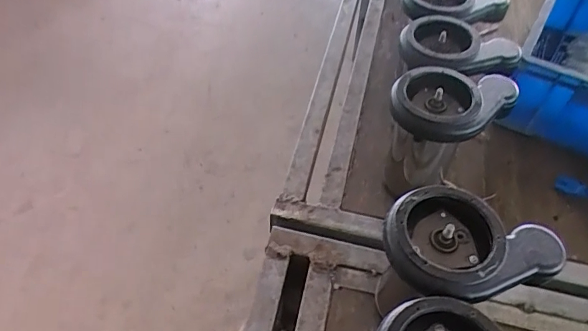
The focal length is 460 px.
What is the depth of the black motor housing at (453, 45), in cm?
68.5
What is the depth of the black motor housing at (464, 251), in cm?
46.7
